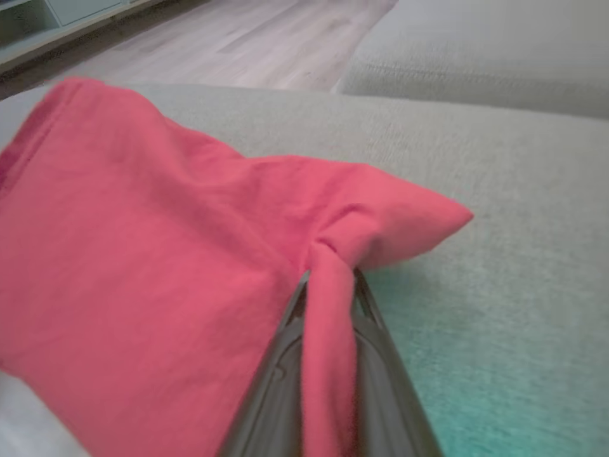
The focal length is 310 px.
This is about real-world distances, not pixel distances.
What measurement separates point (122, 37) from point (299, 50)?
1.302 meters

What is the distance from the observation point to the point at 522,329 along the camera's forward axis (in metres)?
0.105

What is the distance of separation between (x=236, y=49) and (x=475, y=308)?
5.824ft

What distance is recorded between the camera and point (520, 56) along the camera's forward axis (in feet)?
1.195

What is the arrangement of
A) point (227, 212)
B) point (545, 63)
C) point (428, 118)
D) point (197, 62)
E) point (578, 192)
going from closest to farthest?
1. point (227, 212)
2. point (578, 192)
3. point (428, 118)
4. point (545, 63)
5. point (197, 62)

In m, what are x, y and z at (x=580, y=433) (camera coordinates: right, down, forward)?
(0.083, 0.062, 0.081)

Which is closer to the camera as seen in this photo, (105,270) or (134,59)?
(105,270)

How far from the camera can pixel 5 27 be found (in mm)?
1585

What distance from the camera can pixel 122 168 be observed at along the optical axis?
0.141 metres

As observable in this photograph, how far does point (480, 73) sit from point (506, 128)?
21.8cm

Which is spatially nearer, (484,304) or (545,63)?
(484,304)

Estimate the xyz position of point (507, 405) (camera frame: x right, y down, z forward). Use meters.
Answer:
(0.065, 0.056, 0.090)

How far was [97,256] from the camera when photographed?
0.125 metres

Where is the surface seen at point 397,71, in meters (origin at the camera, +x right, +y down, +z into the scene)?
(0.122, -0.206, 0.417)

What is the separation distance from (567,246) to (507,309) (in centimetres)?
4.7

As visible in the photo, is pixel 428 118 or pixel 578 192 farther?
pixel 428 118

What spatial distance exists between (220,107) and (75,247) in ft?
0.639

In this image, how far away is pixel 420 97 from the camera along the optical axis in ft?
1.341

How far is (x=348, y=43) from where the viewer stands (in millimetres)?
1460

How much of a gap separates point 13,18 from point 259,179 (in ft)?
7.421

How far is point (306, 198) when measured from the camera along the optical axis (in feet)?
0.417

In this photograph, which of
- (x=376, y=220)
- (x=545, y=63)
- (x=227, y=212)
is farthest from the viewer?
(x=545, y=63)

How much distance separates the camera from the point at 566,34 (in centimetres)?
36.6
